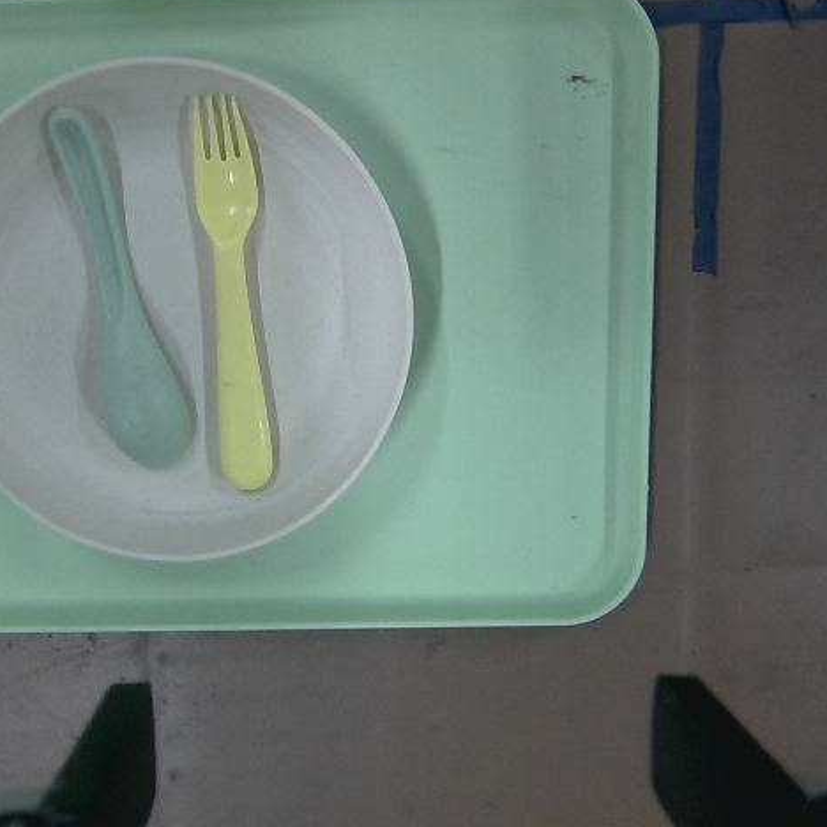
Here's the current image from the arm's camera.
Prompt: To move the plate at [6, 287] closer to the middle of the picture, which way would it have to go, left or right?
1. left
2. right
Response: 2

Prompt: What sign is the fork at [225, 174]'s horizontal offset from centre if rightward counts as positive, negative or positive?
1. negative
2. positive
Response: 1

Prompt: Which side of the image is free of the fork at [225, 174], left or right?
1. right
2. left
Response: 1

